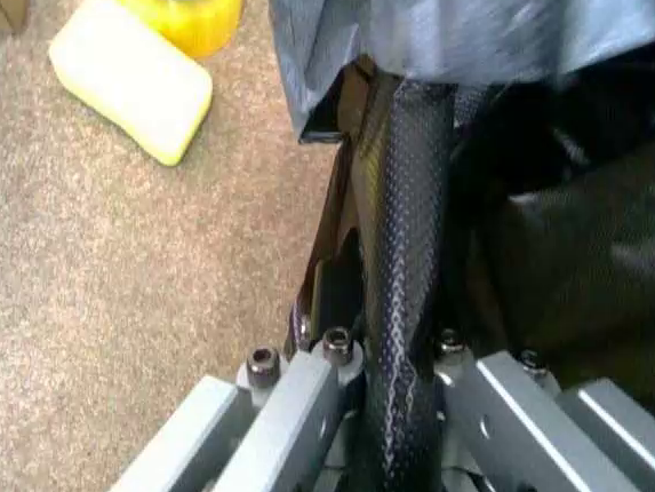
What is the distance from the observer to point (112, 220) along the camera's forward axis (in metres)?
0.313

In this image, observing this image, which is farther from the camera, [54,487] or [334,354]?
[54,487]

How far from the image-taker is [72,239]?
30.1 cm

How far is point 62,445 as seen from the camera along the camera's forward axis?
27.2 centimetres

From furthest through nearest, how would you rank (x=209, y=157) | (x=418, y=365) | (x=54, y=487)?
(x=209, y=157) > (x=54, y=487) > (x=418, y=365)

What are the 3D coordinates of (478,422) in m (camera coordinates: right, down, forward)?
(0.034, 0.030, 0.082)

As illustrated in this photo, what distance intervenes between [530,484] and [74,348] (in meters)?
0.319

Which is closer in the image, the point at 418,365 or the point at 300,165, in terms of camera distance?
the point at 418,365

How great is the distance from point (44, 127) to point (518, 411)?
37.4 cm

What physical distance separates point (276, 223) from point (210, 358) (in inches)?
4.23

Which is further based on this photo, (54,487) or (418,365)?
(54,487)

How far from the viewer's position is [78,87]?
1.010 feet

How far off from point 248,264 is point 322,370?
0.263m

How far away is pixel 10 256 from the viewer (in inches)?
11.26

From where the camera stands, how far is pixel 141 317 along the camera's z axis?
30.4 centimetres

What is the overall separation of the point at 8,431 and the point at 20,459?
0.017 meters

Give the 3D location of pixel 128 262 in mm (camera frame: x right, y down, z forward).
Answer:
(-164, 10, 310)

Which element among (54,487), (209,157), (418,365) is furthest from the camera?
(209,157)

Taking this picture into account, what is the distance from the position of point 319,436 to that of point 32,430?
0.949ft

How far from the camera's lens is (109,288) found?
302 millimetres

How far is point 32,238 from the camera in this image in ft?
0.960

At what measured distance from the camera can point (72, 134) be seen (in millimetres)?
316

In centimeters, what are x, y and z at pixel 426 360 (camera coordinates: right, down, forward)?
(2.5, 2.1, 9.1)
